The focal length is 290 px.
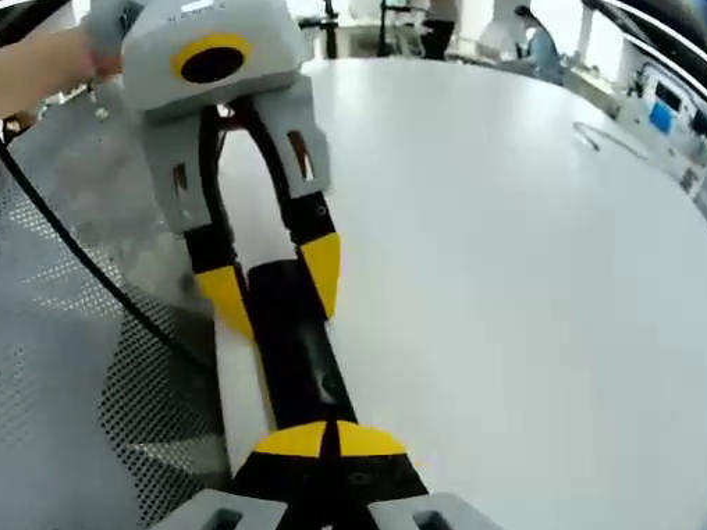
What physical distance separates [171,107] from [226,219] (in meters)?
0.07

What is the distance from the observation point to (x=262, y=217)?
22.5 centimetres

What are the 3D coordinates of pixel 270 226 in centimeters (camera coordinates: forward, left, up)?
(21.9, 6.3, 3.0)

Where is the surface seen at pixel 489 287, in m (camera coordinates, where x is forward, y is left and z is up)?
(0.188, -0.094, -0.014)

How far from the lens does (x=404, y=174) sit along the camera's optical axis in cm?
26.6

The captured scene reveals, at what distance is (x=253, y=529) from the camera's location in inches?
1.55

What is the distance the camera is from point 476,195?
9.91 inches

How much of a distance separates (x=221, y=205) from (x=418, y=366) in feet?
0.45

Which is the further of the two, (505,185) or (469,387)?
(505,185)

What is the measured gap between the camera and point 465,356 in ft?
0.52

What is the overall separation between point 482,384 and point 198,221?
0.17 meters

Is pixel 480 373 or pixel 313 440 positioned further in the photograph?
pixel 480 373

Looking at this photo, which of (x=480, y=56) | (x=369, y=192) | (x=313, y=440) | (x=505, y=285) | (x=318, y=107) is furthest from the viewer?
(x=480, y=56)

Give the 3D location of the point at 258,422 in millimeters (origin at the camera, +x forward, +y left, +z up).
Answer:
(131, 48, -81)

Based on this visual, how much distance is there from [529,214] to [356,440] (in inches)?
9.83

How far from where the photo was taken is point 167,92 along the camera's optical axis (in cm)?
8.1

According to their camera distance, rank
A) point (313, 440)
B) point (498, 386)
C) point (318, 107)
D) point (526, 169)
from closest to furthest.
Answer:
point (313, 440)
point (498, 386)
point (526, 169)
point (318, 107)

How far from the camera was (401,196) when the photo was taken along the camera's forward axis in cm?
24.5

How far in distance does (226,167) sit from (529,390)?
32.3 cm

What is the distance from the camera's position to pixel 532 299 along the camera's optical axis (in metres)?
0.18

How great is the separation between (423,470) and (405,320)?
3.43 inches

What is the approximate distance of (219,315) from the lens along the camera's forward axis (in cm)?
17.0

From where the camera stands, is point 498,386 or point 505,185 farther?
point 505,185
